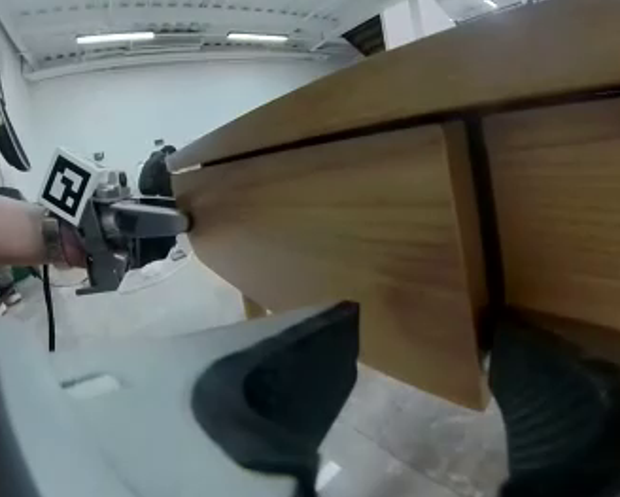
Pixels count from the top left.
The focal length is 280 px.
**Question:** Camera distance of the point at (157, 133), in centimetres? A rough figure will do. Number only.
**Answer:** 507

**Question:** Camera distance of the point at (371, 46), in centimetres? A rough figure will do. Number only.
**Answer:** 505

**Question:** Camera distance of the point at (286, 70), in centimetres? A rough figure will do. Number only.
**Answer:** 589

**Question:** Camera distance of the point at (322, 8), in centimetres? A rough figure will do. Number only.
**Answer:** 416

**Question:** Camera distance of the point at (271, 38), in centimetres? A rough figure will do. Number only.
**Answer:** 465

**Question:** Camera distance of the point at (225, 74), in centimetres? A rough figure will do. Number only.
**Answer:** 534

